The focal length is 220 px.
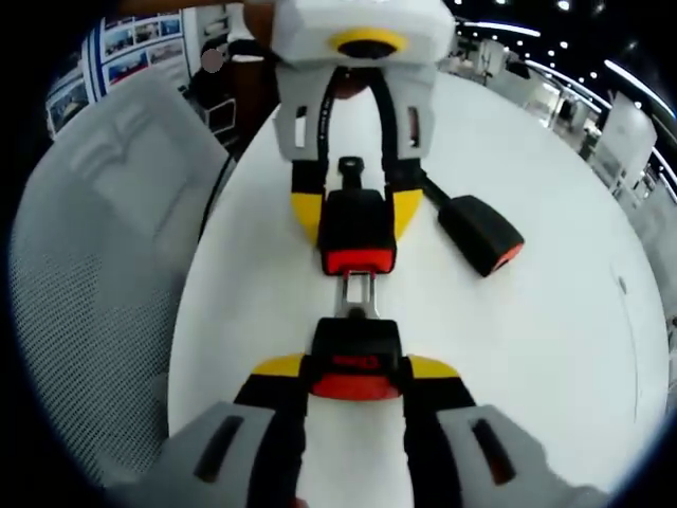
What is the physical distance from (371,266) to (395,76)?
12.2 centimetres

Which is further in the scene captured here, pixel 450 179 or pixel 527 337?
pixel 450 179

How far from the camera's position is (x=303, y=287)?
0.505ft

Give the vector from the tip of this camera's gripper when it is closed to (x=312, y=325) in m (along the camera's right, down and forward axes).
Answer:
(-0.025, -0.019, 0.014)

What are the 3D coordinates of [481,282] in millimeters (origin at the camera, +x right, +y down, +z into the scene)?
(110, 18, 157)

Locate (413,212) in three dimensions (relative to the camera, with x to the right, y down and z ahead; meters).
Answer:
(0.048, -0.033, 0.151)

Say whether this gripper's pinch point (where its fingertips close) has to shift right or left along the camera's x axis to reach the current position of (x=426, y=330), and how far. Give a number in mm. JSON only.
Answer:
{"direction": "right", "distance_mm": 50}

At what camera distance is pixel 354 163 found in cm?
22.9

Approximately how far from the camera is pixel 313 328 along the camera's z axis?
138 mm

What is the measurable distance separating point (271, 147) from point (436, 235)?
23.8 cm

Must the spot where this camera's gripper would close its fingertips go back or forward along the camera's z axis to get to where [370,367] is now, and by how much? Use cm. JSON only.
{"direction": "back", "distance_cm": 2.4}

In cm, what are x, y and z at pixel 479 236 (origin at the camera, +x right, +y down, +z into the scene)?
(10.4, -1.8, 15.2)

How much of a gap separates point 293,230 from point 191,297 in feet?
0.338

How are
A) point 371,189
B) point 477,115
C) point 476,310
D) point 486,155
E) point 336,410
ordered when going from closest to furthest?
point 336,410 → point 476,310 → point 371,189 → point 486,155 → point 477,115

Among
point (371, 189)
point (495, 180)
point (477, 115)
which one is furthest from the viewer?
point (477, 115)

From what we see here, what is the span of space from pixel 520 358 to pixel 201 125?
0.413 metres

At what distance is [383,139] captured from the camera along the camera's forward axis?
0.134 m

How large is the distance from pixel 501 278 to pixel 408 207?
10.5 cm

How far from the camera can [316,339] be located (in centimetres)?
11.7

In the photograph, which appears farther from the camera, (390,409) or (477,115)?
(477,115)

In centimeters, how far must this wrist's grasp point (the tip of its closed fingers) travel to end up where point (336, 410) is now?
3.2

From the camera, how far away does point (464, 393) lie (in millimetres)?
65

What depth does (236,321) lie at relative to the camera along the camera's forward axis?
138 millimetres

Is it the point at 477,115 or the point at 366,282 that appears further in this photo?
the point at 477,115

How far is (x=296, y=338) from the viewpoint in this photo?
134 mm

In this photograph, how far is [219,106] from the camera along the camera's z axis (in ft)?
3.788

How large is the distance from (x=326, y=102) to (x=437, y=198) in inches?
5.54
